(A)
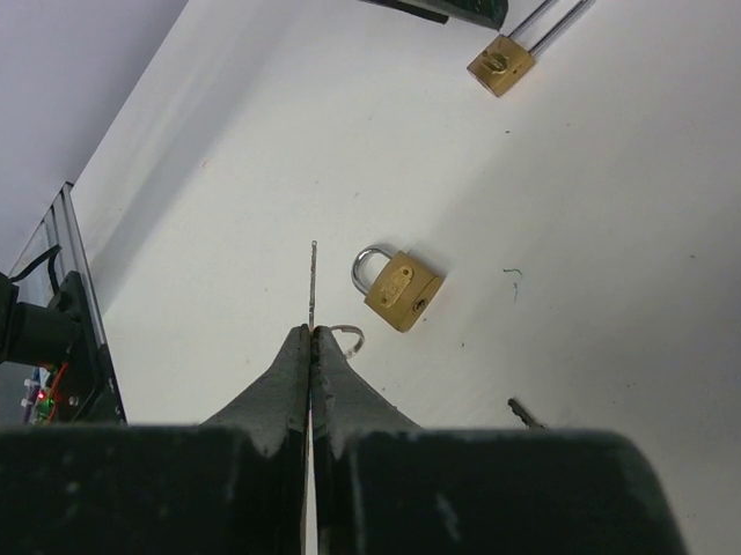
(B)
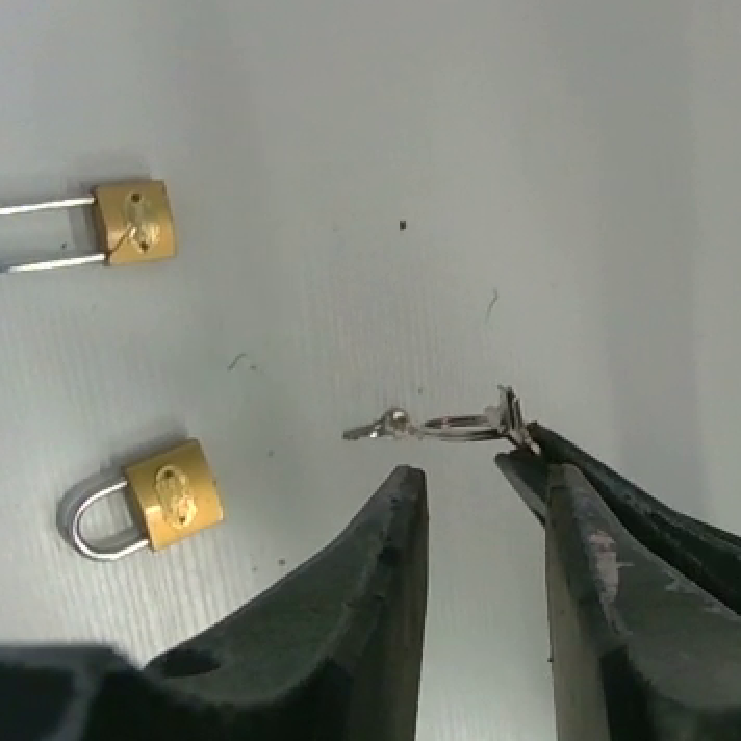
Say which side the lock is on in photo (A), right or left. right
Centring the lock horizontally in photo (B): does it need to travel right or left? right
